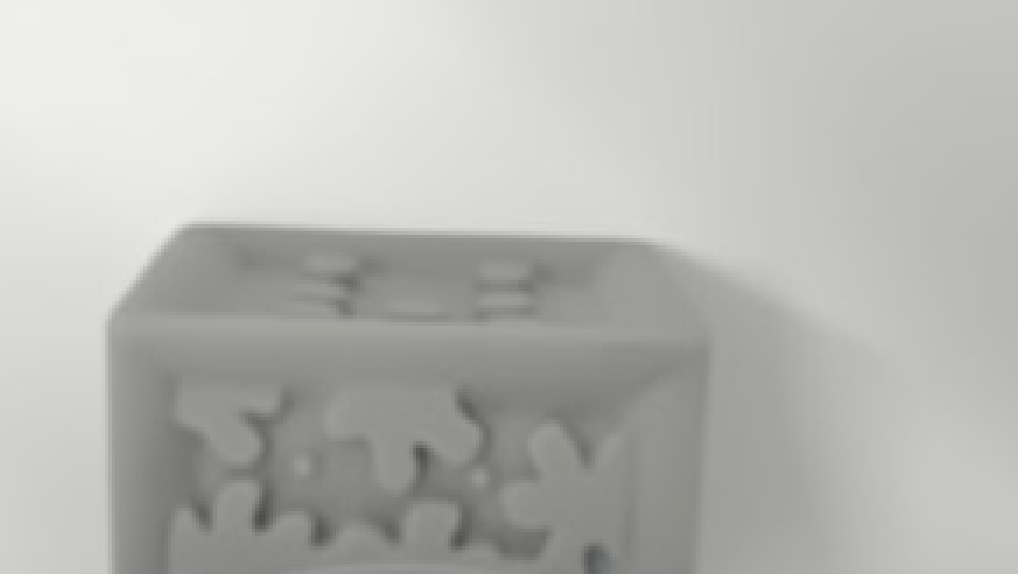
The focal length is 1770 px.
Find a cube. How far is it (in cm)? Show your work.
Location: (411, 453)
Opposite edges: (113, 534), (694, 554)
Size in the image = √((694 − 113)² + (554 − 534)²) = 581 px
Actual size ≈ 5.4 cm
Depth = focal length × actual size ÷ size in the image = 1770 × 5.4 ÷ 581 = 16.5 cm
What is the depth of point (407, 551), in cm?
16.5
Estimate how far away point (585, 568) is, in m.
0.167
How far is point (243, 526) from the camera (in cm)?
16.4
